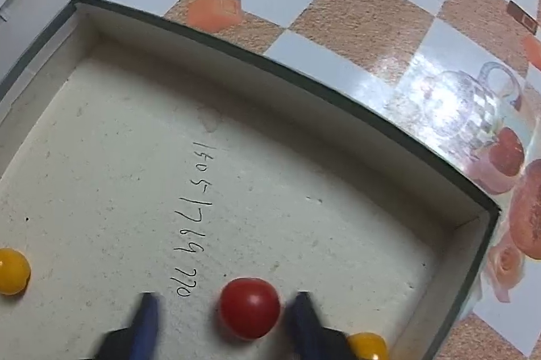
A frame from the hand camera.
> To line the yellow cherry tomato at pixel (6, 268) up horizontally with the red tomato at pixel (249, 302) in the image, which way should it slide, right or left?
right
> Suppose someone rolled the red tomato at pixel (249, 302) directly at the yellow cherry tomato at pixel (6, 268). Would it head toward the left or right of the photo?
left
